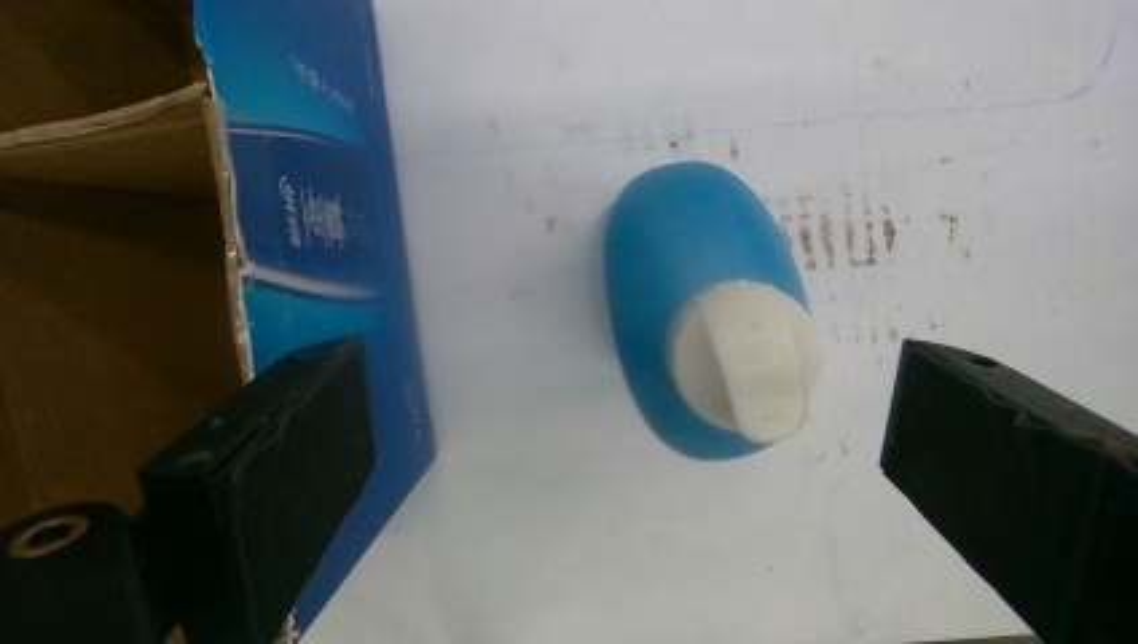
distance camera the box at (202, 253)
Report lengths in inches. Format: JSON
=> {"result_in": 11.2}
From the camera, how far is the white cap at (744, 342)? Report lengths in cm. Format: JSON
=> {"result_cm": 12.0}
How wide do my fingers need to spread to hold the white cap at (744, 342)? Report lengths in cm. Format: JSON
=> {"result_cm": 3.1}
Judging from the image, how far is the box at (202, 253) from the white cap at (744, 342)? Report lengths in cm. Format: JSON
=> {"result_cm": 27.5}
